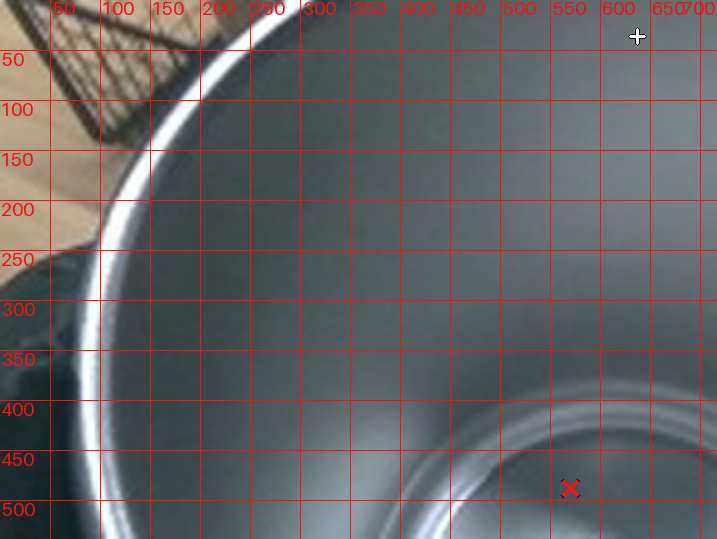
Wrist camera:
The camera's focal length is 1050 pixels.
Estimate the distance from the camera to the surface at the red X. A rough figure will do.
~0.11 m

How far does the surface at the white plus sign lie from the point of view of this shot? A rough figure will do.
~0.09 m

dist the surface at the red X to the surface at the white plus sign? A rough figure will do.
~0.05 m

